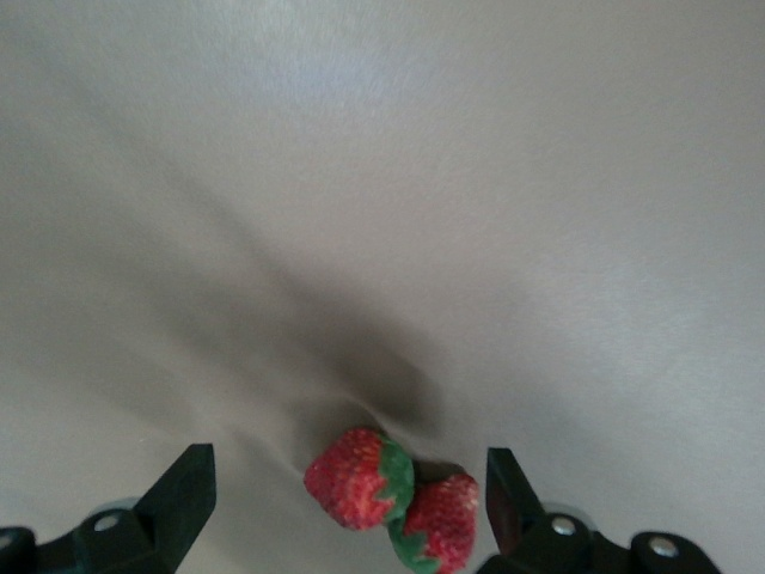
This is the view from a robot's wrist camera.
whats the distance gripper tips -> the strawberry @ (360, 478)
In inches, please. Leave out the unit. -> 0.6
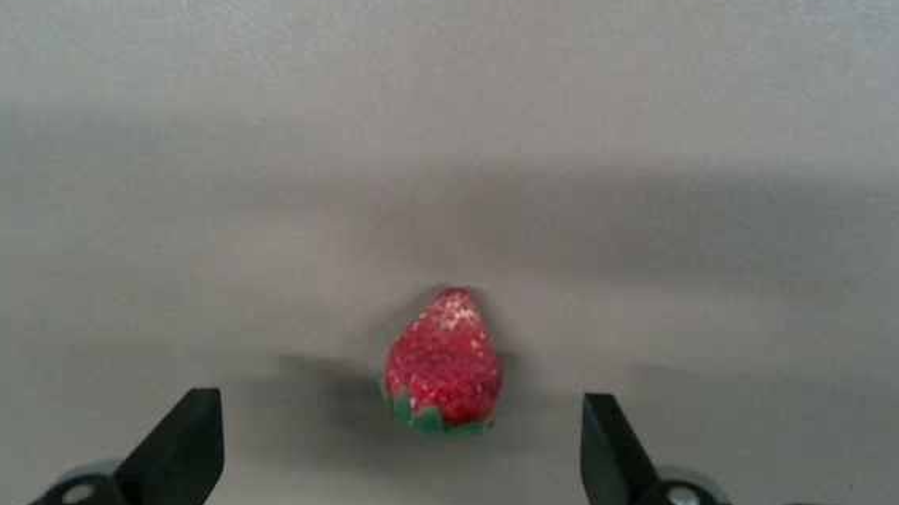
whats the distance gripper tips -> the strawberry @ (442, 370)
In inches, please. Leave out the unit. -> 0.8
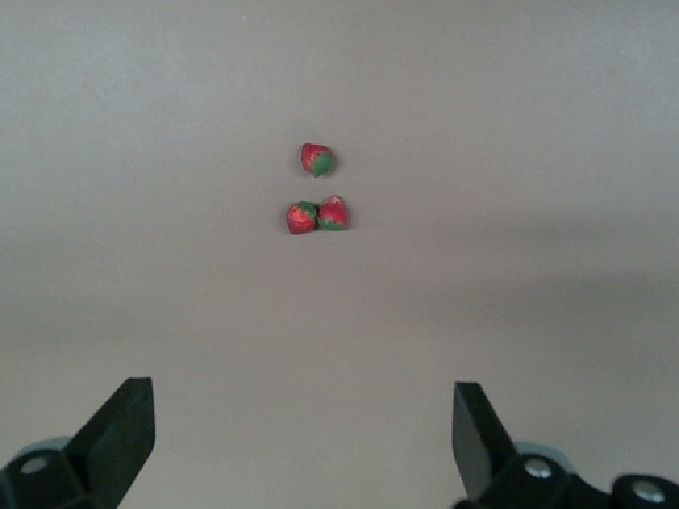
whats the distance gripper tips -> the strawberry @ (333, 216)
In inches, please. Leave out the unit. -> 14.6
